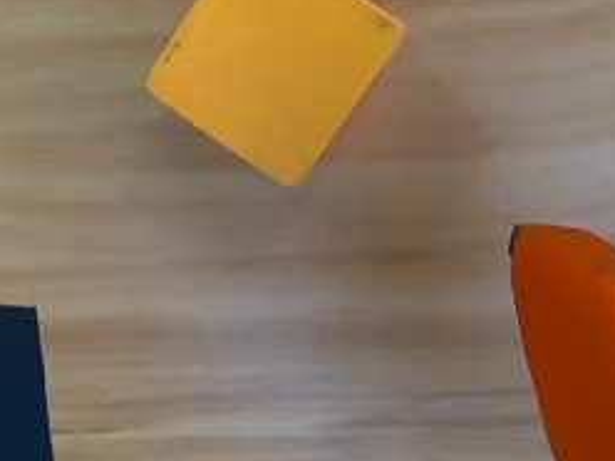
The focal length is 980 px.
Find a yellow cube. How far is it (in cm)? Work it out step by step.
Position in the image: (278, 48)
Edge pixels: (193, 4), (350, 108)
Apparent span = √((350 − 193)² + (108 − 4)²) = 188 px
Real span ≈ 3.9 cm
Depth = focal length × real span / apparent span = 980 × 3.9 / 188 = 20.3 cm
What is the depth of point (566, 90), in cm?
22.3
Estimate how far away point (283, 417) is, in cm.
24.6
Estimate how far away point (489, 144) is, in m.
0.23
